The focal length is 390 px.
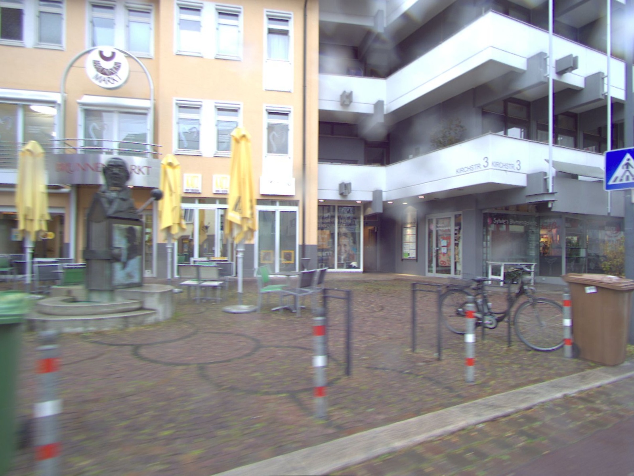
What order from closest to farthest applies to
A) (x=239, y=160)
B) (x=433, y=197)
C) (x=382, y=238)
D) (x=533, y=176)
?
1. (x=239, y=160)
2. (x=533, y=176)
3. (x=433, y=197)
4. (x=382, y=238)

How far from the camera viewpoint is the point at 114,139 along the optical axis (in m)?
13.7

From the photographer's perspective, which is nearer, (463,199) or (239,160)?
(239,160)

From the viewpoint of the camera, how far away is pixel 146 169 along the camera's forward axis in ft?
42.7

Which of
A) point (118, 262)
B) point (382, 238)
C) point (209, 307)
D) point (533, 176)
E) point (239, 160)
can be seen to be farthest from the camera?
point (382, 238)

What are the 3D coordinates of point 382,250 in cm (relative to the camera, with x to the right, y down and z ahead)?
(324, 60, 1932)

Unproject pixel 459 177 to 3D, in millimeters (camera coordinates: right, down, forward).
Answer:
(4548, -1871, 12565)

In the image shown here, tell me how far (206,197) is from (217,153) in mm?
1611

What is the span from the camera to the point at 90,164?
40.7ft

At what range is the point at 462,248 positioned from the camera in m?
14.3

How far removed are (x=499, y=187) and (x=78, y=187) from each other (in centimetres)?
1459

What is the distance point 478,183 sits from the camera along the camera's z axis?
40.8ft

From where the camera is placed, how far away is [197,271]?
867 centimetres

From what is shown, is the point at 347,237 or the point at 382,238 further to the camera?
the point at 382,238

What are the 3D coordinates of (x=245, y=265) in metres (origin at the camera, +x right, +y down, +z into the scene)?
(-2.66, 0.99, 14.49)

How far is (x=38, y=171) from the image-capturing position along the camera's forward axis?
29.5 feet

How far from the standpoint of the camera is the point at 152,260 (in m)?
14.1

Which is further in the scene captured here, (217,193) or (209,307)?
(217,193)

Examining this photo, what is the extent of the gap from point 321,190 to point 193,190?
4973mm

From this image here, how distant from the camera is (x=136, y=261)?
7.26 metres

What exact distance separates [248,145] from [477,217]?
9412mm

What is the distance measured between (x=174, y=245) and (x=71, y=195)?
3860 millimetres

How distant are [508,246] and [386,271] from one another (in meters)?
4.83
